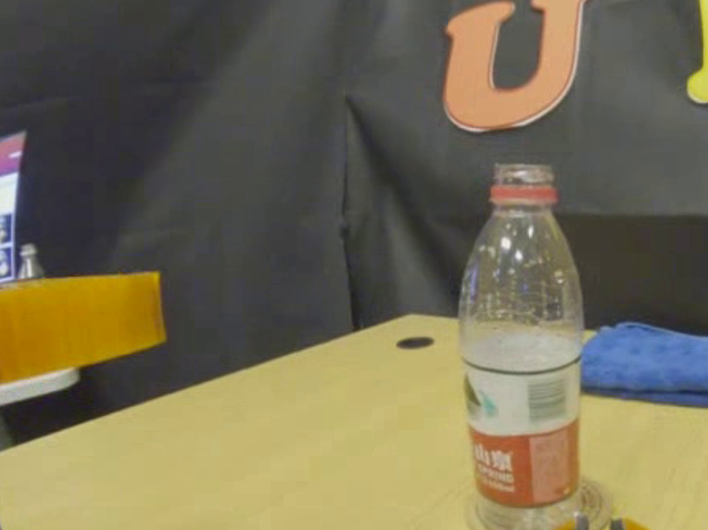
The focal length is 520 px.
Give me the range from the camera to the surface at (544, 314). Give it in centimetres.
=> Close to 22.1 centimetres.
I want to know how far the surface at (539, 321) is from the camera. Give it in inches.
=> It's roughly 8.7 inches from the lens.
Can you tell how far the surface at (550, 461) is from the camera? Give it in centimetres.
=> The camera is 22.8 centimetres from the surface at (550, 461).
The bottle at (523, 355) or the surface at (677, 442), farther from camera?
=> The surface at (677, 442) is further.
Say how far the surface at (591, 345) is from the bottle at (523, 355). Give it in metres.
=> 0.380 metres
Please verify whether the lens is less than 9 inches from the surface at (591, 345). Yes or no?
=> no
